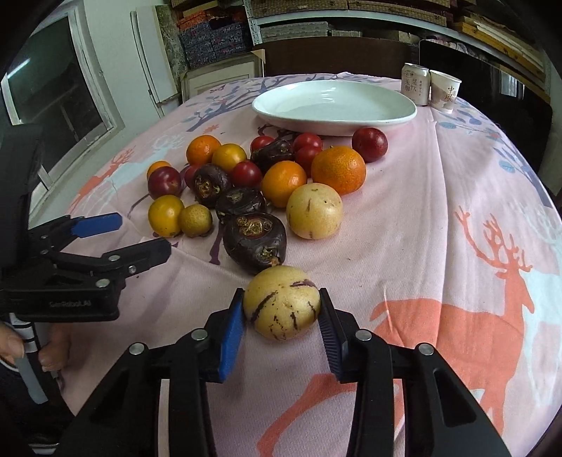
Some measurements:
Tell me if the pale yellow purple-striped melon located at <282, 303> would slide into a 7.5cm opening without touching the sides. yep
